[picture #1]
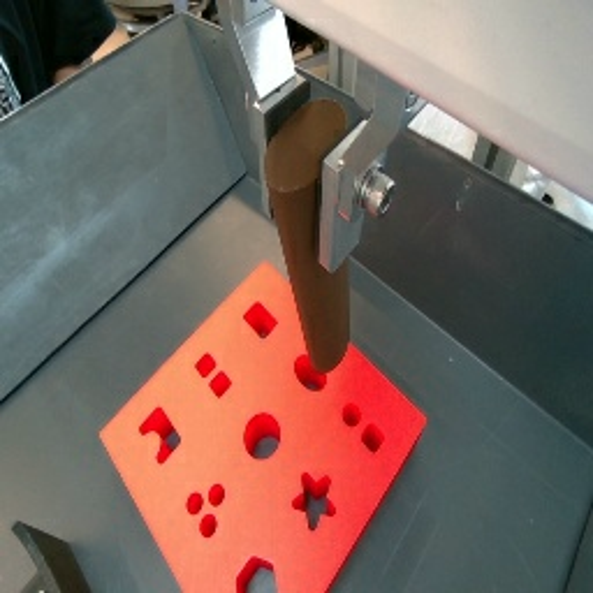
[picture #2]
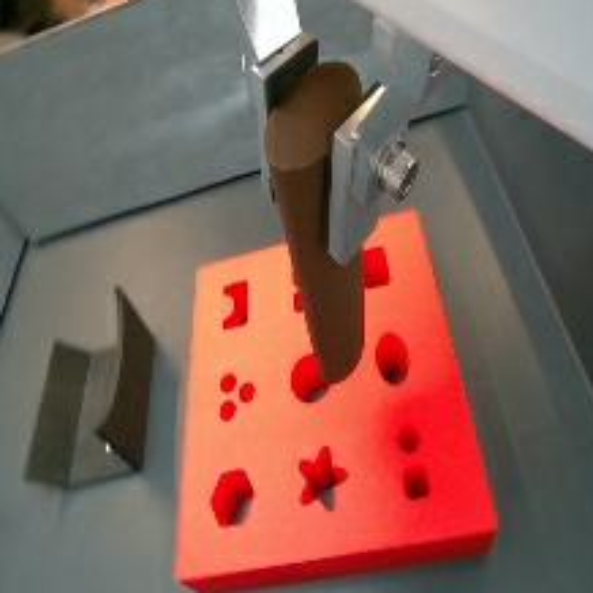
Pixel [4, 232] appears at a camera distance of 0.609 m.
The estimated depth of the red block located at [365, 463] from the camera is 0.317 m.
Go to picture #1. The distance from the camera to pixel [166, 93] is 0.537 m.
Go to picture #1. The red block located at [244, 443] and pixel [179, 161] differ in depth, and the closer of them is the red block located at [244, 443].
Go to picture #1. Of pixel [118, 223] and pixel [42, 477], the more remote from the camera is pixel [118, 223].
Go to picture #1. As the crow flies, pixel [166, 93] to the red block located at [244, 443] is 0.408 m.
